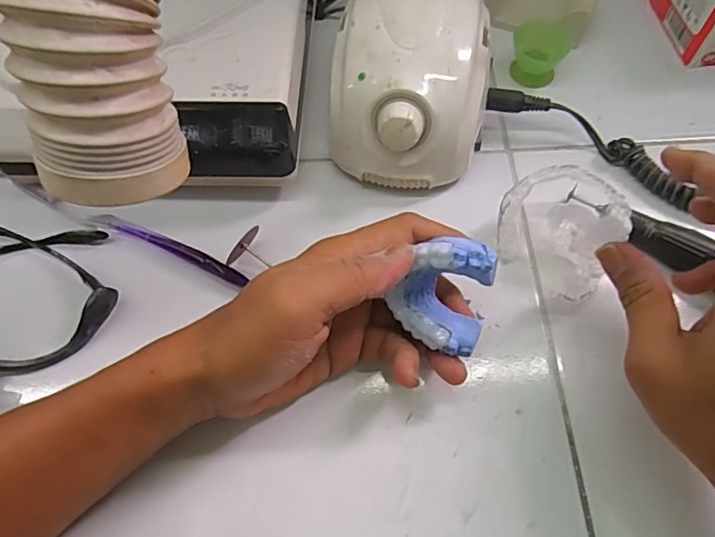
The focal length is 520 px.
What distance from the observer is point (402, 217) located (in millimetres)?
279

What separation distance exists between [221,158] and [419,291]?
0.492 ft

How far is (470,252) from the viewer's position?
25.0 centimetres

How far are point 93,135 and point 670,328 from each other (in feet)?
0.867

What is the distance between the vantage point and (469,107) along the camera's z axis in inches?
12.88

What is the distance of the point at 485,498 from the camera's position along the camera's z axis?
0.273 meters

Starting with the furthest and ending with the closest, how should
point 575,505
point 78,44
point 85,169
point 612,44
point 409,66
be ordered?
point 612,44 > point 409,66 > point 575,505 > point 85,169 > point 78,44

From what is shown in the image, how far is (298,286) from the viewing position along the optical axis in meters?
0.233

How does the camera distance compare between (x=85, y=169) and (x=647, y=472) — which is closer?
(x=85, y=169)

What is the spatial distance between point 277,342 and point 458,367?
0.343 feet

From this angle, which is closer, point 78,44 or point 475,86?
point 78,44

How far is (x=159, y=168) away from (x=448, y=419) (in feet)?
0.657

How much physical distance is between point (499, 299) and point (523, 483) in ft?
0.356

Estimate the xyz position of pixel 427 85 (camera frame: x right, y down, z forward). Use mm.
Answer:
(44, -113, 317)

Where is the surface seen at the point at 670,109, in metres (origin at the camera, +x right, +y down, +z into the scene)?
(0.247, -0.126, 0.392)

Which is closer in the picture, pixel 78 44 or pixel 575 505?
pixel 78 44

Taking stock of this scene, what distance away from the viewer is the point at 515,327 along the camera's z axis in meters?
0.316

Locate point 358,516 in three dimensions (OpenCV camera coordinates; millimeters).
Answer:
(1, 130, 271)

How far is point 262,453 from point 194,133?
0.633 feet

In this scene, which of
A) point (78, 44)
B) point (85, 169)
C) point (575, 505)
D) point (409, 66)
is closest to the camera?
point (78, 44)

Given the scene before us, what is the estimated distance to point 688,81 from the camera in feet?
1.322

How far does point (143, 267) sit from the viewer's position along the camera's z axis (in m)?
0.364

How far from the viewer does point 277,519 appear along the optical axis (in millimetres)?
274
